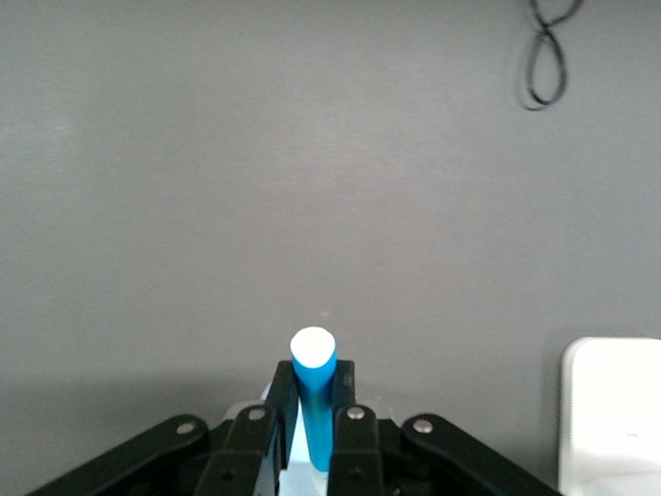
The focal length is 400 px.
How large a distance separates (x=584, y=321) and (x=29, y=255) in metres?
0.478

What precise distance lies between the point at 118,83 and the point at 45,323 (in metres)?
0.193

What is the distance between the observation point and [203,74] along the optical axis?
0.321 meters

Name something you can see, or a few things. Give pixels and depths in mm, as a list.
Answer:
- white block (616, 412): 367 mm
- blue marker (313, 404): 154 mm

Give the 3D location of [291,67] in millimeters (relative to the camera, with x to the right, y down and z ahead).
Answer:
(-35, -152, 333)

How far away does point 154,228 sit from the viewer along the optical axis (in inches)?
12.35

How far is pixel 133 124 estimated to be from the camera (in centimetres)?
31.2

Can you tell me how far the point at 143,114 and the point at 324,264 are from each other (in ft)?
0.615

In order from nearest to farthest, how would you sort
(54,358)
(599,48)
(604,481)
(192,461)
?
(192,461)
(54,358)
(604,481)
(599,48)

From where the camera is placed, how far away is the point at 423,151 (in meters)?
0.352

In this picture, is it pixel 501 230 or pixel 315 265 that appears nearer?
pixel 315 265

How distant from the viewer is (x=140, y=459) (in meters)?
0.099

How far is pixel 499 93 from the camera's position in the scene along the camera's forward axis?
36.4 cm

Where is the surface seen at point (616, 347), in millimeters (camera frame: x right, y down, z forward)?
(264, 92, 369)

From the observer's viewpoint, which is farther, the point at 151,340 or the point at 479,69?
the point at 479,69

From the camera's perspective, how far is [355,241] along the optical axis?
1.117 feet

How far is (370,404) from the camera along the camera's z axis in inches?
13.09

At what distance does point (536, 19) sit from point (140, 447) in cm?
44.9
